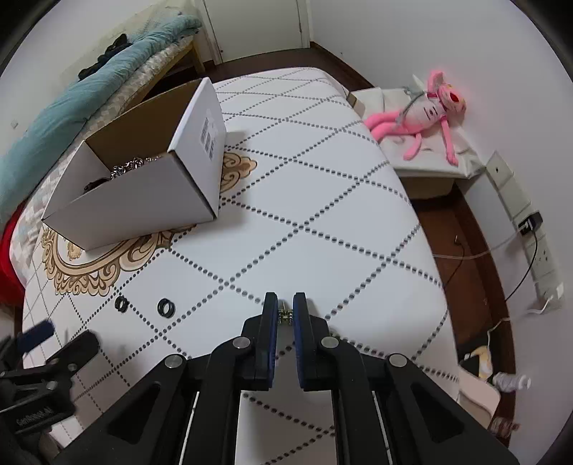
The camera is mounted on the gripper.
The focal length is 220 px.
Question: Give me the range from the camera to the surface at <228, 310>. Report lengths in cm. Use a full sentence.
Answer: The z-distance from the camera to the surface at <228, 310> is 13.0 centimeters.

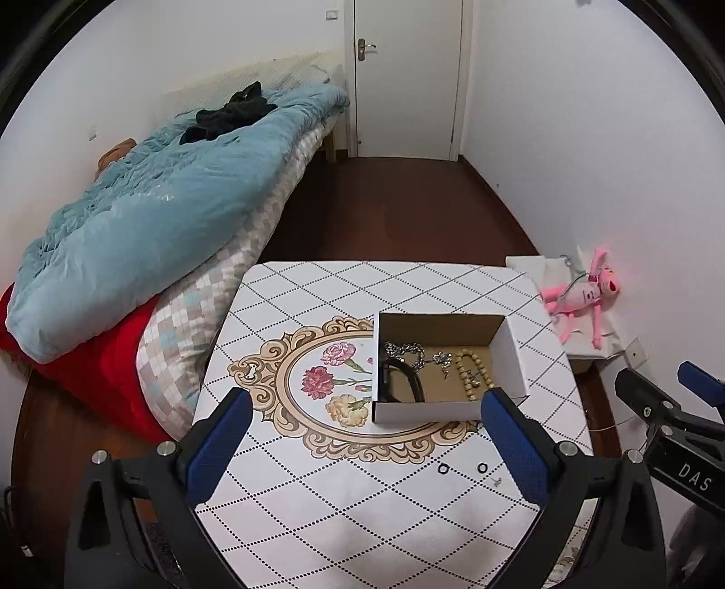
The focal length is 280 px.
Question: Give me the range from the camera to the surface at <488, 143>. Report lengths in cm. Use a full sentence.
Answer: The z-distance from the camera to the surface at <488, 143> is 147.8 centimeters.

